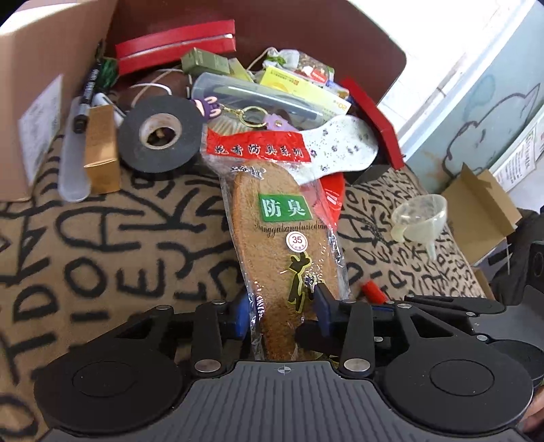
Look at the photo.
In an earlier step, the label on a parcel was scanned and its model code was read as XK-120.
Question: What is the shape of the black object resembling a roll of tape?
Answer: Round, like a ring

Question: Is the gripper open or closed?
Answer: The gripper appears to be closed or nearly closed, with its fingertips close together.

Question: What depth would a depth sensor at the camera report for the black tape roll seen at (157, 133)? [millimetres]
Answer: I'd estimate 200 mm.

Question: Range to the spot seen at (340, 149)? [millimetres]
Answer: The spot seen at (340, 149) sits about 280 mm away.

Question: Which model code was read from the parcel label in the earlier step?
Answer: XK-120

Question: what is distance of the spot seen at (100, 147) to the camera
[millimetres]
Answer: Roughly 142 mm from the viewpoint.

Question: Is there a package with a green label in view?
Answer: Yes, there is.

